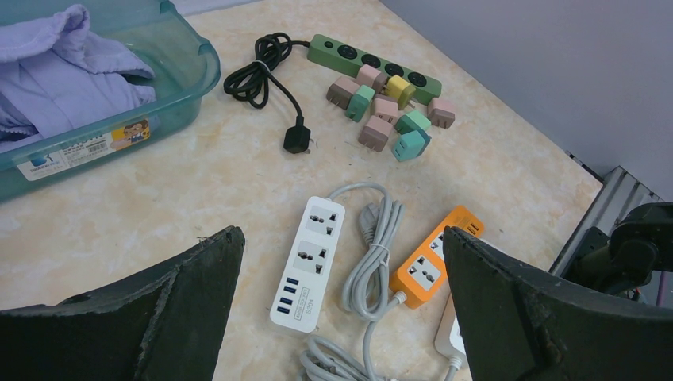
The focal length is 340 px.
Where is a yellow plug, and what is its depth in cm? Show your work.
Pixel: (399, 86)
Opposite edges: (386, 84), (410, 99)
Apparent size = √((410 − 386)² + (99 − 84)²) = 28 px
Actual size ≈ 4.8 cm
Depth = focal length × actual size ÷ apparent size = 340 × 4.8 ÷ 28 = 58.3 cm
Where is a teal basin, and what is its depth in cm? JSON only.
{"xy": [199, 68], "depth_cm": 45.3}
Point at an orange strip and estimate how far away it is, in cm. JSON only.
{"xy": [433, 265], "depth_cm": 41.8}
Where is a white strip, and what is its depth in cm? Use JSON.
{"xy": [310, 262], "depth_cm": 37.8}
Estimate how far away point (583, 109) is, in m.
0.681
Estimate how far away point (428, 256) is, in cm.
42.3
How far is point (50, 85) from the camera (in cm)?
36.9
